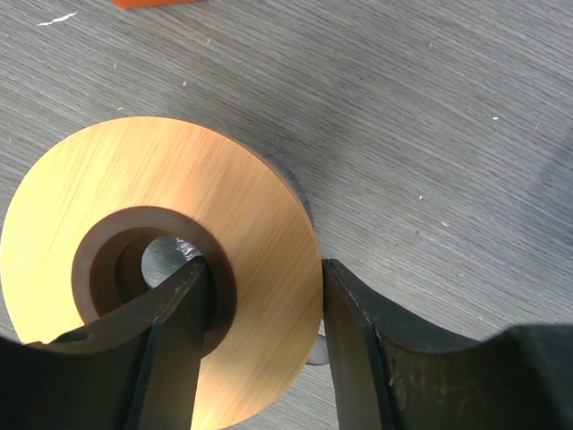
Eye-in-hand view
1. I want the one farther from the camera, the surface at (135, 167) or the surface at (400, 161).
a: the surface at (400, 161)
b: the surface at (135, 167)
a
2. What's the depth to the surface at (294, 262)?
a: 28.2 centimeters
b: 13.0 centimeters
b
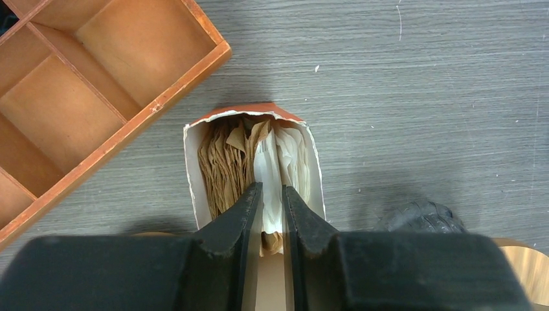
3. I want the one farther from the camera, the surface at (246, 174) or the surface at (515, 107).
a: the surface at (515, 107)
b: the surface at (246, 174)
a
4. What's the depth to the surface at (251, 280)?
a: 3.8 centimeters
b: 14.6 centimeters
c: 9.3 centimeters
d: 5.9 centimeters
c
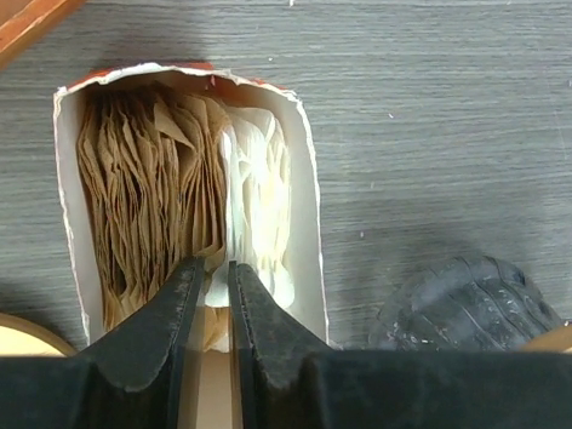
5. I want the one farther from the camera, the surface at (440, 333) or the surface at (258, 253).
a: the surface at (440, 333)
b: the surface at (258, 253)
a
6. What's the depth to the surface at (109, 51)?
a: 44.6 centimeters
b: 22.0 centimeters
c: 10.9 centimeters
b
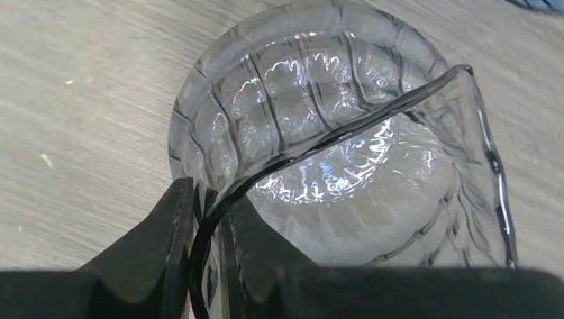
7. I want the one farther from the camera, the surface at (444, 215) or the surface at (46, 39).
a: the surface at (46, 39)
b: the surface at (444, 215)
a
8. What's the depth to the surface at (360, 27)?
a: 31.1 centimeters
b: 102.5 centimeters
c: 56.5 centimeters
d: 17.1 centimeters
d
